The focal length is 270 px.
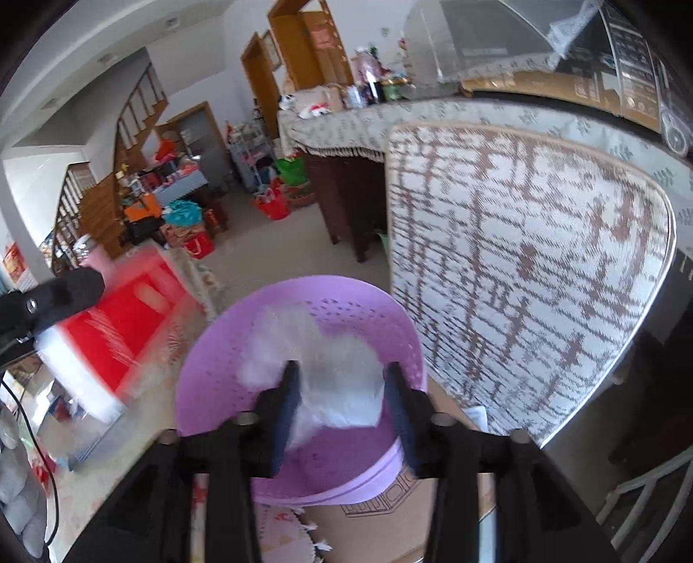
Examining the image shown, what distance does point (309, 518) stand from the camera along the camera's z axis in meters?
0.286

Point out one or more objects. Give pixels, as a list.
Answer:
- crumpled white tissue [338,381]
- blurred red package [121,329]

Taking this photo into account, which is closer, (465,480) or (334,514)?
(465,480)

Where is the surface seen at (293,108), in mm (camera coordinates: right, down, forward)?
(-285, -1122, 1250)

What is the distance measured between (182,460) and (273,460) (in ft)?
0.094

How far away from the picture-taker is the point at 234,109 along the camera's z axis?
352.5cm

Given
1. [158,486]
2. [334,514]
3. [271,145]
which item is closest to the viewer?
[158,486]

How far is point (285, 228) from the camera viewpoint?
2335 millimetres

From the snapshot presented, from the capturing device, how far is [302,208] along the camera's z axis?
258.1cm

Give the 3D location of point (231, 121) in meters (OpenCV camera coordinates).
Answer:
(-1.955, -3.153, 3.655)

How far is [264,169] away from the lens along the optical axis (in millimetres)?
3424

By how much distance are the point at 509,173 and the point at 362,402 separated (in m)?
0.267

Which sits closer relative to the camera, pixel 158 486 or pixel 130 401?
pixel 158 486

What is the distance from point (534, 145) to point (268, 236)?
2.351 meters

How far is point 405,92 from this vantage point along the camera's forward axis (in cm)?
63.3

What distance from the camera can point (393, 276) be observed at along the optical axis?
50.1cm

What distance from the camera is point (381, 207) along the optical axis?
145.6 centimetres

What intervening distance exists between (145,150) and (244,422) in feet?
16.496
